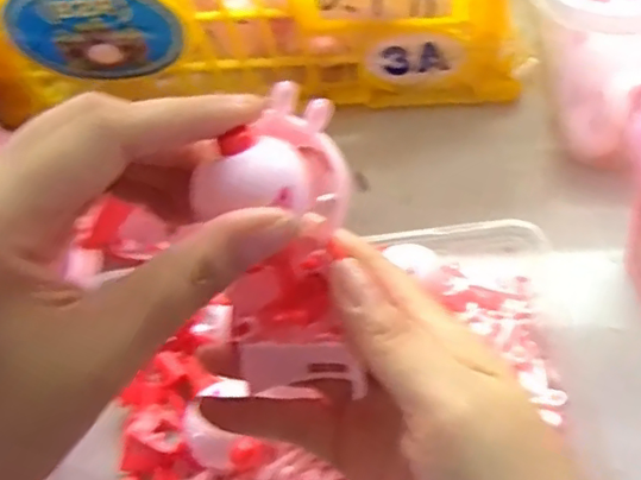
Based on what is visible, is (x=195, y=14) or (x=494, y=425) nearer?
(x=494, y=425)

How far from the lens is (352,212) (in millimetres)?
408

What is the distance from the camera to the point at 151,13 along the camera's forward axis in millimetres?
417

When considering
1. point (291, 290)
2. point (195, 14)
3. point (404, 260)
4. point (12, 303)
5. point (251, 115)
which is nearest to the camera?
point (12, 303)

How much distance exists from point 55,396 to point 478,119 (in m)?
0.32

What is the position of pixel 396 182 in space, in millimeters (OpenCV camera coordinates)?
(48, -37, 423)

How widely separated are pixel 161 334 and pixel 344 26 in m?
0.27

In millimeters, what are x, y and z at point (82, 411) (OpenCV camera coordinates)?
(-60, 43, 203)

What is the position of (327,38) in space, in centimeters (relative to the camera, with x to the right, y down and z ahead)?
(0.5, -12.6, 42.1)

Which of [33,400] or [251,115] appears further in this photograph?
[251,115]

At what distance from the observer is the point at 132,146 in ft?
0.64

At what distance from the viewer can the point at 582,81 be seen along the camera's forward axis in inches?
14.68

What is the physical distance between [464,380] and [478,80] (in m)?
0.27

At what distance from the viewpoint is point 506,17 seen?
392mm

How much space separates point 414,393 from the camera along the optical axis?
0.20 meters

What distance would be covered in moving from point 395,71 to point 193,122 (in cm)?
26.0

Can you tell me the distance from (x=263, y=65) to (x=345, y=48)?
0.194ft

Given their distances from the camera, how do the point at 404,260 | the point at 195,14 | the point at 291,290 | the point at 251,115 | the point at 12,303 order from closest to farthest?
the point at 12,303 → the point at 251,115 → the point at 291,290 → the point at 404,260 → the point at 195,14

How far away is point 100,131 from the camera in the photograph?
19.2 centimetres

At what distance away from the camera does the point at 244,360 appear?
0.847 feet

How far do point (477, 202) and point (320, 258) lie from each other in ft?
0.67

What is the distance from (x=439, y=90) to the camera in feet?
1.44
